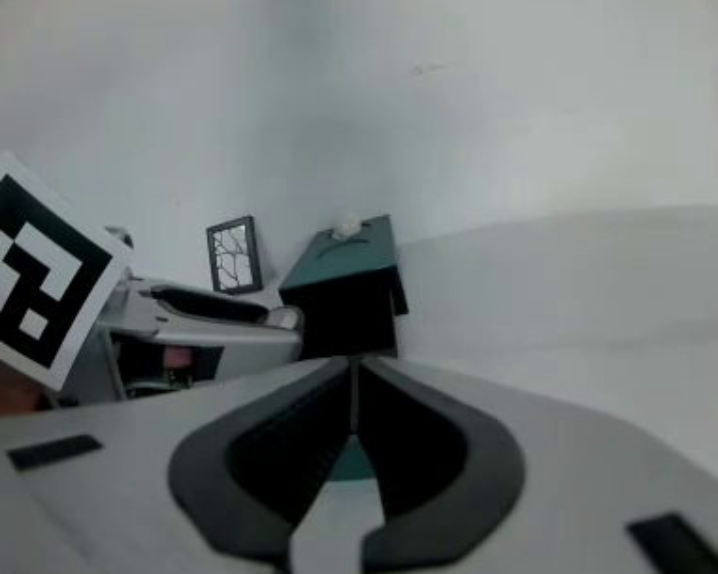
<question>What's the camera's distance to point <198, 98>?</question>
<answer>It's about 0.442 m away.</answer>
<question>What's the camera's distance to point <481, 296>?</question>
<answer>It's about 0.339 m away.</answer>
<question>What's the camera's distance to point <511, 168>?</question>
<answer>It's about 0.469 m away.</answer>
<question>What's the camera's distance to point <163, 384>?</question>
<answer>It's about 0.128 m away.</answer>
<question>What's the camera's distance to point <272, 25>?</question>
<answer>It's about 0.373 m away.</answer>
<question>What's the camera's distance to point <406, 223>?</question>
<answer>It's about 0.531 m away.</answer>
